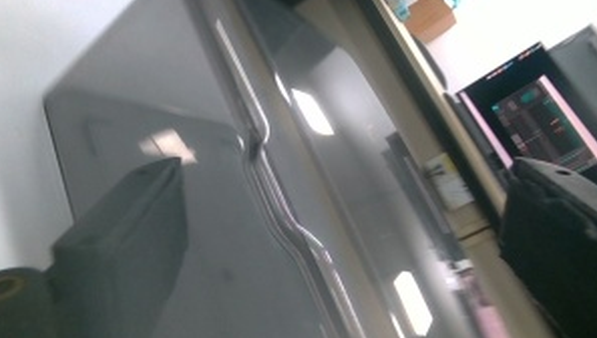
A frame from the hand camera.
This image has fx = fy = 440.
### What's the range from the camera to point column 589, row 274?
about 2.7 inches

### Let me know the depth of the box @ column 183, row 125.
about 6.2 inches

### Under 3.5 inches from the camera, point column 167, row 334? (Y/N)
N

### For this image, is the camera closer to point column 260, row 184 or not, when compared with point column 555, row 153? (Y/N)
Y

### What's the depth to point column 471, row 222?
about 53.9 inches

